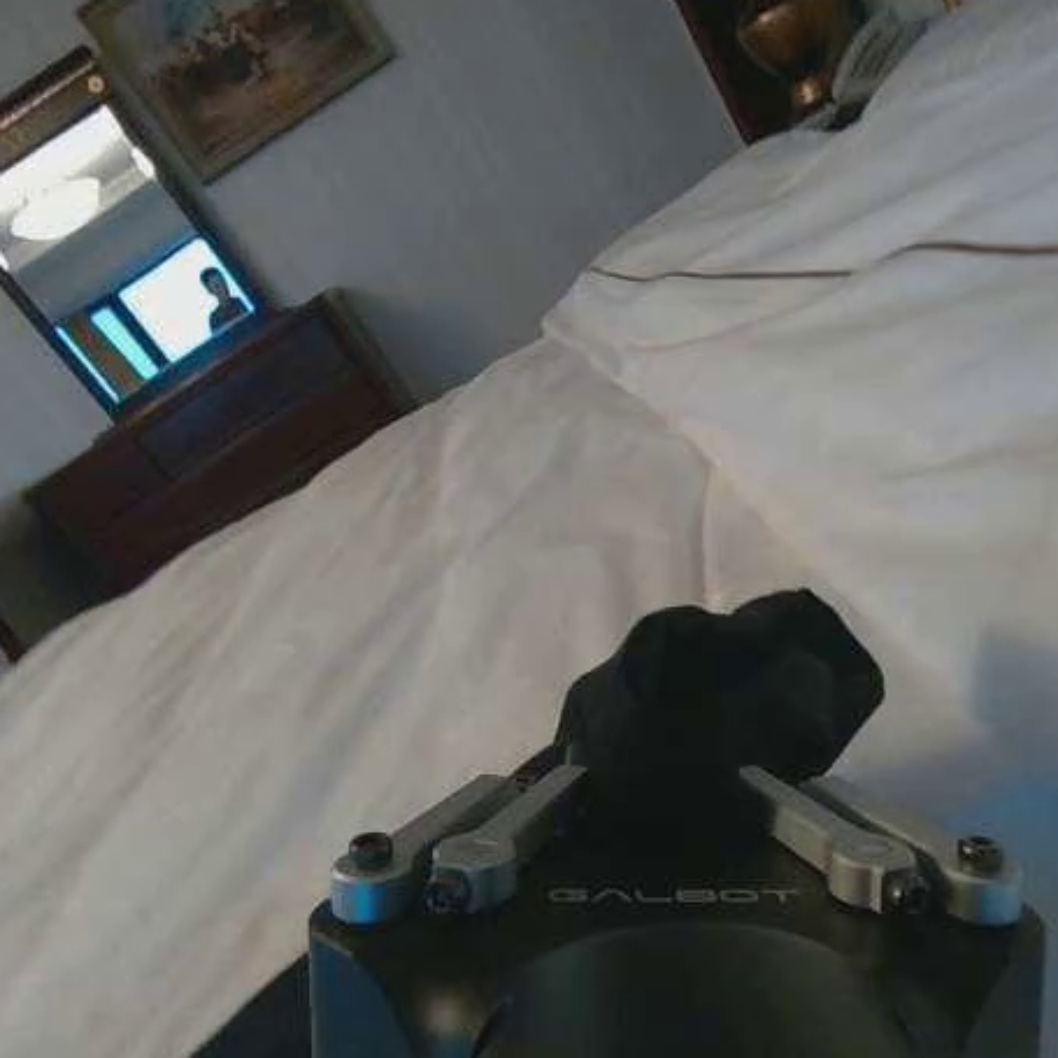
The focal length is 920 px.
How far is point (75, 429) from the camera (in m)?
3.278
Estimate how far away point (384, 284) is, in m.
3.320
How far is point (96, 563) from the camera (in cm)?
295.6
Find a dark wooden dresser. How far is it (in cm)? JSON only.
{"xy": [249, 424], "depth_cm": 290.8}
